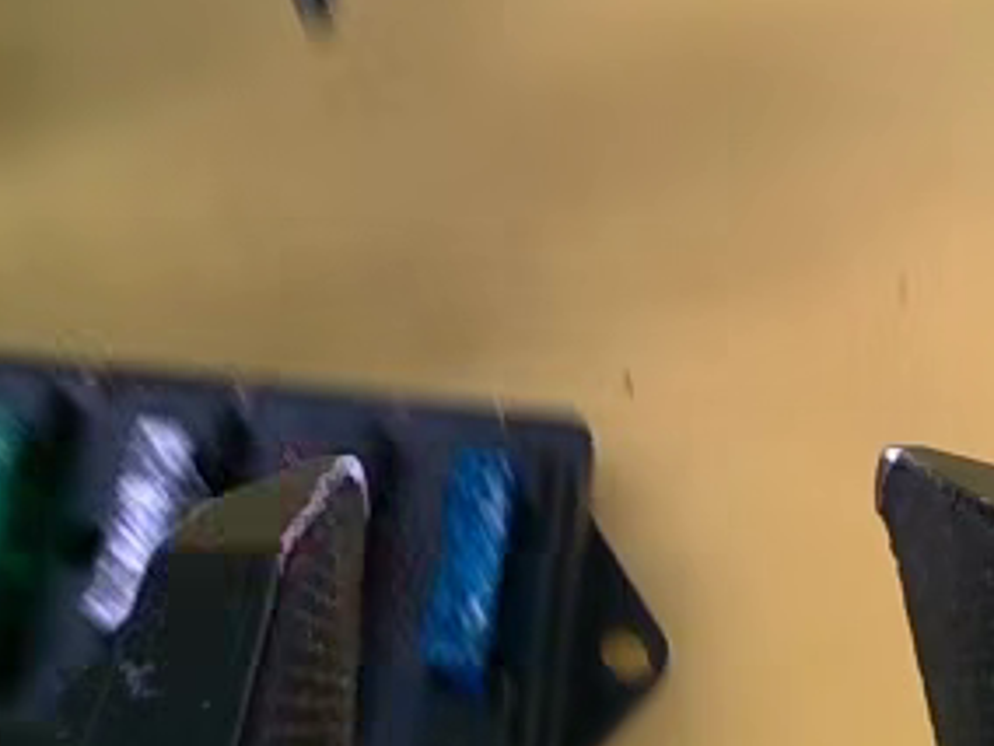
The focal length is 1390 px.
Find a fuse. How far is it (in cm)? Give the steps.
Pixel: (484, 488)
Endpoints: (450, 681), (487, 450)
Apparent span = √((487 - 450)² + (681 - 450)²) = 234 px
Physical span ≈ 2.2 cm
Depth = focal length · physical span / apparent span = 1390 · 2.2 / 234 = 13.1 cm
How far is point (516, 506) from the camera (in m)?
0.132
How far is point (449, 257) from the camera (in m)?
0.172
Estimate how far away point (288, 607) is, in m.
0.074
